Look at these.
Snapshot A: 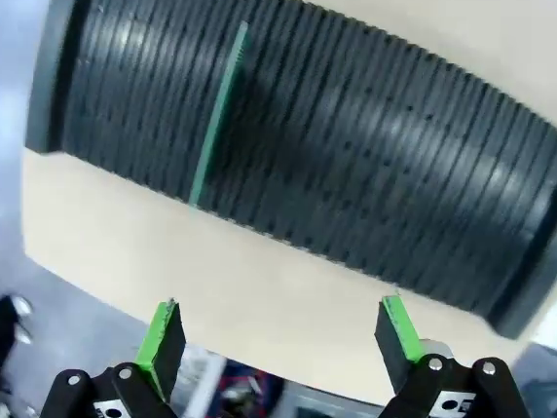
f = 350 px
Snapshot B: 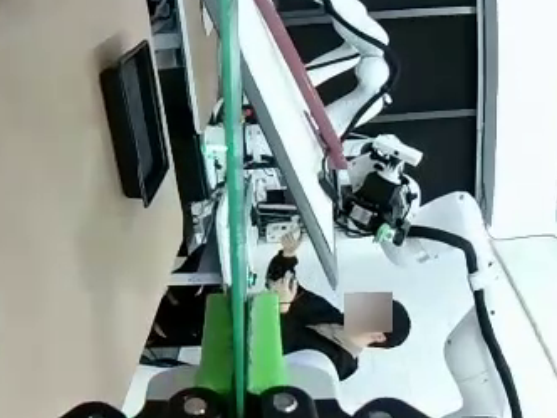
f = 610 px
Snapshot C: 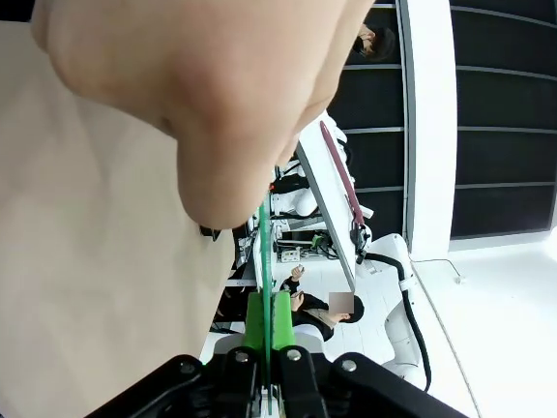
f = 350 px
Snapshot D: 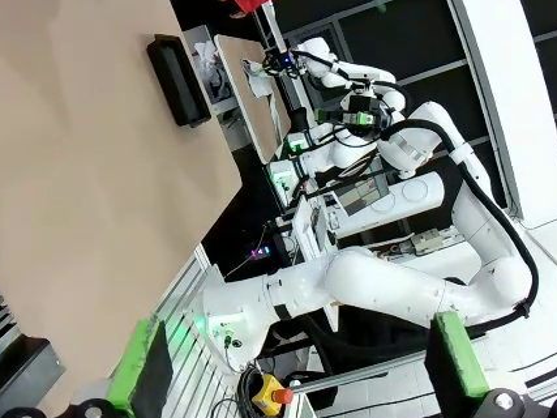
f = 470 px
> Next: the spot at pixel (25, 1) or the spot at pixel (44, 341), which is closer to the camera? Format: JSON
{"answer": "spot at pixel (44, 341)"}
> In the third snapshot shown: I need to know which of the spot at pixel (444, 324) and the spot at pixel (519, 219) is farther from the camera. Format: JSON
{"answer": "spot at pixel (519, 219)"}
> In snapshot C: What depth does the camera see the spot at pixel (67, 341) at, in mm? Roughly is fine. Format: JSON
{"answer_mm": 279}
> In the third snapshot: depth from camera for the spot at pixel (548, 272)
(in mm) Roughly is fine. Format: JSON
{"answer_mm": 3930}
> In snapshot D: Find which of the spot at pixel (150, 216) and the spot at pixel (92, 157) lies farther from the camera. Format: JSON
{"answer": "spot at pixel (150, 216)"}
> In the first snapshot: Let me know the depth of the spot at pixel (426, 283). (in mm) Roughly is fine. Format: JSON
{"answer_mm": 271}
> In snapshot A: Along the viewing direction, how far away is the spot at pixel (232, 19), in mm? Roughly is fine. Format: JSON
{"answer_mm": 231}
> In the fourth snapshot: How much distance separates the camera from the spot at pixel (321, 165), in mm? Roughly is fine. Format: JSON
{"answer_mm": 2101}
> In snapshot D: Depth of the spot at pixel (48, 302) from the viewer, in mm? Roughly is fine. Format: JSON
{"answer_mm": 404}
